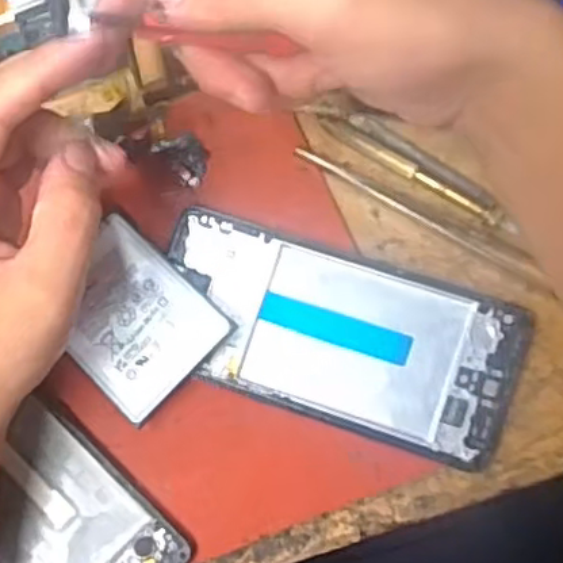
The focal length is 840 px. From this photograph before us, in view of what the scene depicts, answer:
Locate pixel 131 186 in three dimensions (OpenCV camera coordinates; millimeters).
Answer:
(-73, -45, 402)

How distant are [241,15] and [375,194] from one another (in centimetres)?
14.7

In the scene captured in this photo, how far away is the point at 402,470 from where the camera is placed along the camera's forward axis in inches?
14.99

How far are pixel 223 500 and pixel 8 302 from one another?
0.150m

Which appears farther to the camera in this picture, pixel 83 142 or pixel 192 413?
pixel 192 413

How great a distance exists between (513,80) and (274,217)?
0.135m

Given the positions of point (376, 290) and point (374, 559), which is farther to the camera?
point (374, 559)

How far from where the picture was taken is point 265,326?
0.385 metres

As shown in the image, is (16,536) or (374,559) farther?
(374,559)

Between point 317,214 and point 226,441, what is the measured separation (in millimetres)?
113

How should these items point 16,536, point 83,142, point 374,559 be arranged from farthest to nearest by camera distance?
point 374,559 → point 16,536 → point 83,142

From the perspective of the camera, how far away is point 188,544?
36.6cm

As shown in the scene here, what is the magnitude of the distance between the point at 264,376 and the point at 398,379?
0.193ft

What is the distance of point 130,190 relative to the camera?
401 mm

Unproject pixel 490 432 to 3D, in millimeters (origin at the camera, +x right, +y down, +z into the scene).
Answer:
(87, 66, 380)

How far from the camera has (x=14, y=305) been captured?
28.0 cm

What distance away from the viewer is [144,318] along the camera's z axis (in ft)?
1.237

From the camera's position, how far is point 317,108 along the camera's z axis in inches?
16.05

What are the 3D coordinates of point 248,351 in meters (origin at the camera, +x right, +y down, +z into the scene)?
(-0.016, 0.032, 0.382)

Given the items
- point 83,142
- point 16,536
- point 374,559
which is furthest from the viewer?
point 374,559

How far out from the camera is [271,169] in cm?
40.1

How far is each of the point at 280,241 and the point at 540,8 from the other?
145 mm

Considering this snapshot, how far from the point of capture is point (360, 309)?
0.391 m
